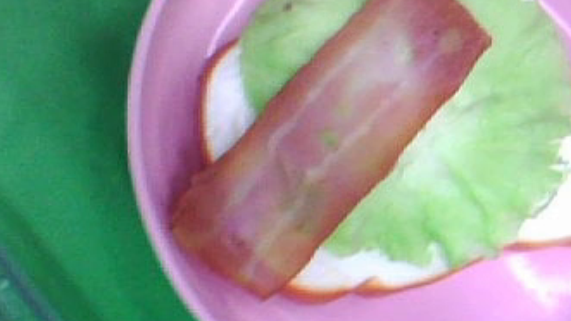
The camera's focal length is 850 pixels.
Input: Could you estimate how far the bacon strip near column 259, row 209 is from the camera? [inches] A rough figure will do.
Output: About 11 in.
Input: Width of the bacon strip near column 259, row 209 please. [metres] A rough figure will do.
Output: Just about 0.04 m.
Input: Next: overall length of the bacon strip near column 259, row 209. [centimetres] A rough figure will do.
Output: Estimated 12 cm.
